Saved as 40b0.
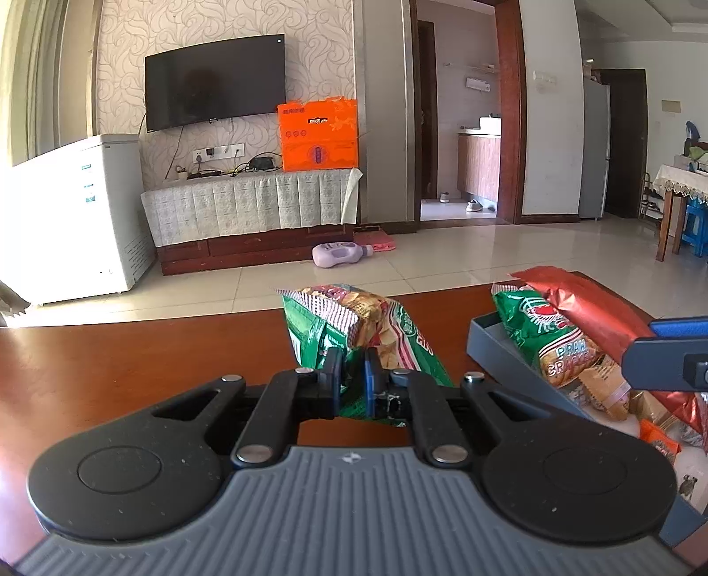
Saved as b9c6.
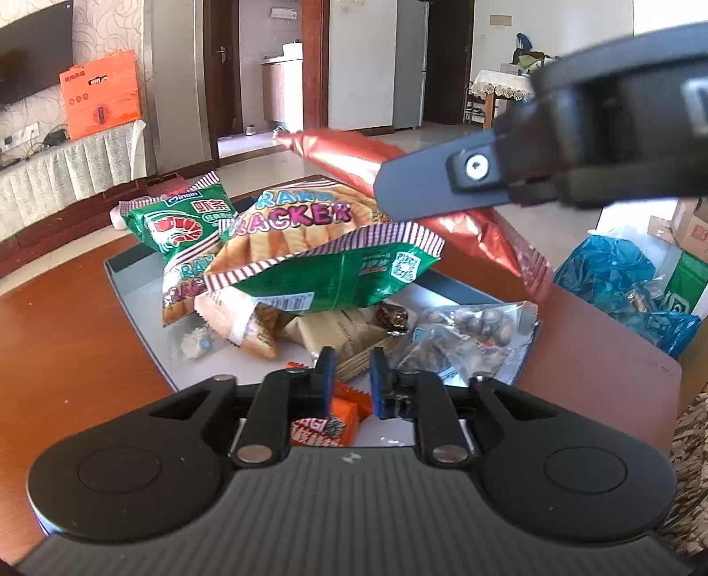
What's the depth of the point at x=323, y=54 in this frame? 219 cm from the camera.
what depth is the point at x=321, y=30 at Its depth is about 206 cm.
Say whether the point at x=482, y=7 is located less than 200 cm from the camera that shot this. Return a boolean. false
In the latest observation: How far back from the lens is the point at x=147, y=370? It's about 19 cm away.
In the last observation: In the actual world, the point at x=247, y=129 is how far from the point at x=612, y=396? 369 cm or so.
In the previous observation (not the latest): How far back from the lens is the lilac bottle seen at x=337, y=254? Its depth is about 174 cm.
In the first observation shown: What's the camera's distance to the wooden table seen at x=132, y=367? Estimated at 30 cm.
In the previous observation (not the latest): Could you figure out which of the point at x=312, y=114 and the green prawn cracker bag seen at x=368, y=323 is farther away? The point at x=312, y=114, by depth.
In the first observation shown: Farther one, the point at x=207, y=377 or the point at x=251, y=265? The more distant is the point at x=251, y=265.
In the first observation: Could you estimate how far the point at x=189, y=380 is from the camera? About 29 cm.
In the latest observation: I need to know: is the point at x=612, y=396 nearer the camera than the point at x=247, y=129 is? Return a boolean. true
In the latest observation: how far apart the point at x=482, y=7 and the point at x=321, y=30 Roughly 276 cm in a straight line.
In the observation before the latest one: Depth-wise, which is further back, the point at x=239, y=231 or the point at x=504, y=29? Farther: the point at x=504, y=29
